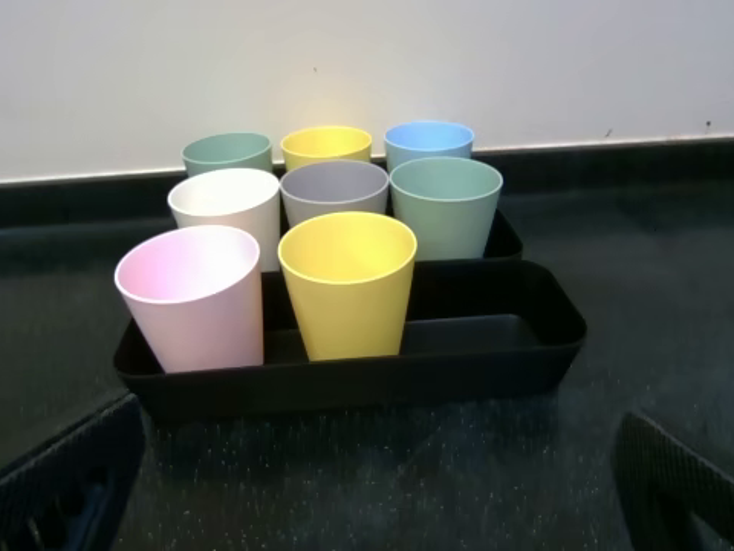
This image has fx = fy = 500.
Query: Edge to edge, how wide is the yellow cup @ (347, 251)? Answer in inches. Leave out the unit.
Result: 2.6
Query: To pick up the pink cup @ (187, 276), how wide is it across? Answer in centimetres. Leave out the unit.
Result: 7.0
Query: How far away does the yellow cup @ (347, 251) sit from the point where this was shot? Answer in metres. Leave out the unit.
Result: 0.314
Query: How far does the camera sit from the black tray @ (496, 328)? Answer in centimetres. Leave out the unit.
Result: 34.7
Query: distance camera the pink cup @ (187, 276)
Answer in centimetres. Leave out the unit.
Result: 30.5
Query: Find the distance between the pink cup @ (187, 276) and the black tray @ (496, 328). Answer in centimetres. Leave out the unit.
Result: 21.0
